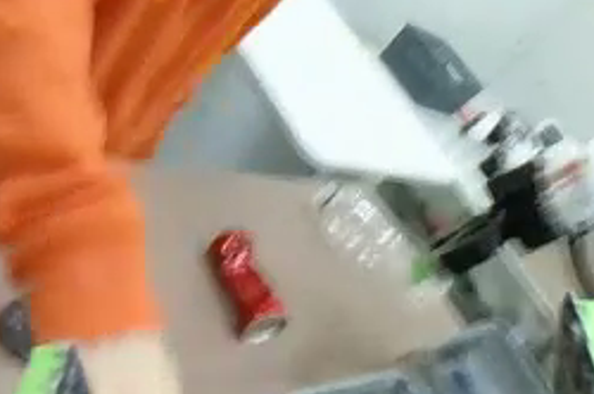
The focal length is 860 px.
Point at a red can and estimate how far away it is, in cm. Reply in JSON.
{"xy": [257, 304], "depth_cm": 90.9}
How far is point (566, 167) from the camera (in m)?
0.838
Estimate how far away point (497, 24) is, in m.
3.394
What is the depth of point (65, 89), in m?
0.552
